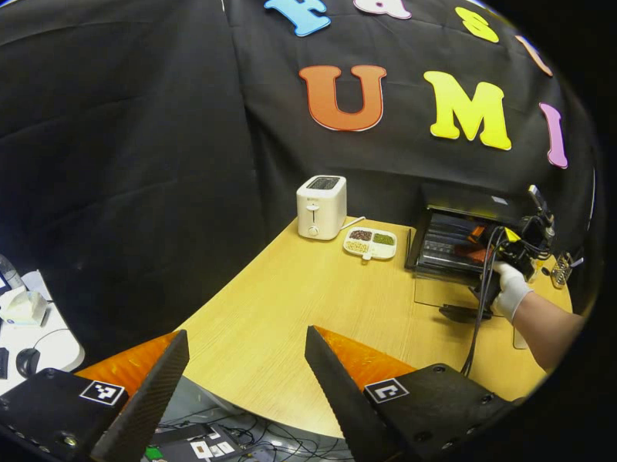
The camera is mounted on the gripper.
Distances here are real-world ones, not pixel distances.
Prompt: Straight-line distance, point column 456, row 215 to point column 268, row 307? Roughly is fine.
Response: roughly 46 centimeters

Prompt: Straight-line distance, point column 256, row 122 to point column 352, row 266? Roughly is fine.
Response: roughly 66 centimeters

Prompt: Straight-line distance, point column 295, row 260 to point column 266, row 53? Roughly is fine.
Response: roughly 82 centimeters

Prompt: whether point column 295, row 260 is farther from the viewer than point column 417, row 184
Return a boolean.
Response: false

Prompt: Let me know the depth of point column 456, row 215. Roughly is fine.
Response: roughly 47 centimeters

Prompt: What depth would a depth sensor at the camera report for point column 266, row 53? Roughly is fine.
Response: roughly 66 centimeters

